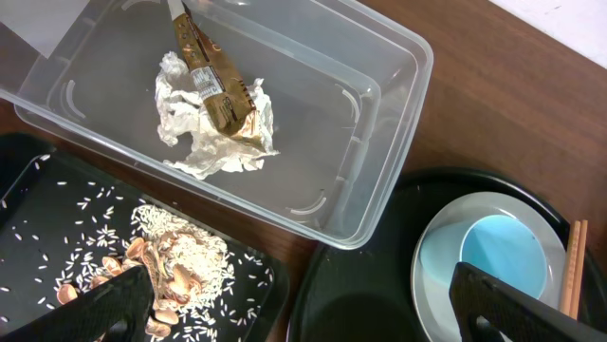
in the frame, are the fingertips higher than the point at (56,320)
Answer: Yep.
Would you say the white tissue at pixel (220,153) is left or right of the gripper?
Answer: left
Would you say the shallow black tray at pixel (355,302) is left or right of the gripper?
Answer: right
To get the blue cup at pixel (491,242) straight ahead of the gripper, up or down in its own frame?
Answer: down
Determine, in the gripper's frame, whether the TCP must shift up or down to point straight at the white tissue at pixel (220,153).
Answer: down
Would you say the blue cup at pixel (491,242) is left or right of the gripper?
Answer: right
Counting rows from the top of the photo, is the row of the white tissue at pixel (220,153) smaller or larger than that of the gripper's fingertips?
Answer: Smaller.
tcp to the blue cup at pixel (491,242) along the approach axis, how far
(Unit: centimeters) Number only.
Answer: 15.7
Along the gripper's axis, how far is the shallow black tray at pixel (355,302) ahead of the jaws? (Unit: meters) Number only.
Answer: 0.149
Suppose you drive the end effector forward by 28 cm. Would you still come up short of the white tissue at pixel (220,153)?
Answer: Nope.
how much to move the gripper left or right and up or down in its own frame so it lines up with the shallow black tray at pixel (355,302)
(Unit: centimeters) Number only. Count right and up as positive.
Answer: [5.1, -18.1]
